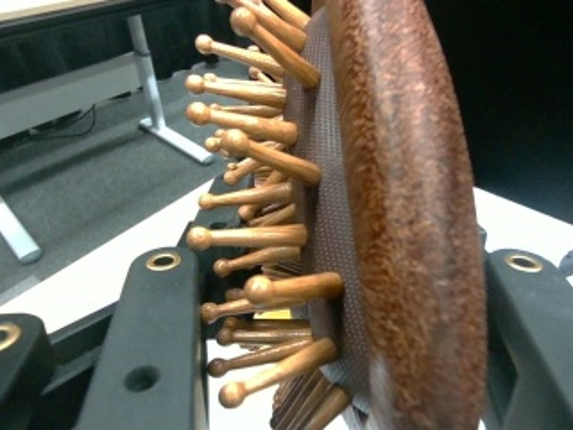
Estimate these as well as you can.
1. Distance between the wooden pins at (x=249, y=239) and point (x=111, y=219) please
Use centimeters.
154.0 centimeters
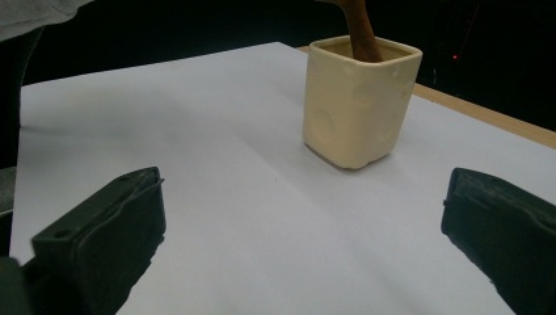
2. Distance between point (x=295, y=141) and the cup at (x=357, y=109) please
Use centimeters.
10.4 centimeters
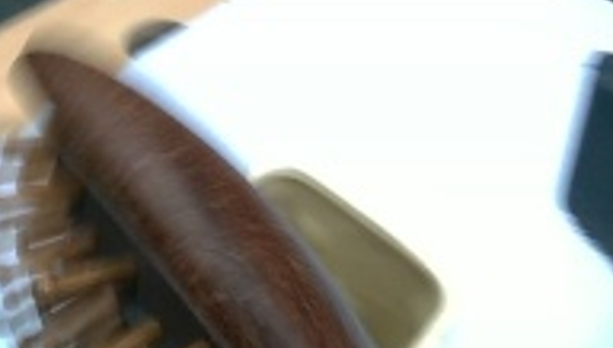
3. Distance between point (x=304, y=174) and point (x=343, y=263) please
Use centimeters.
3.4 centimeters
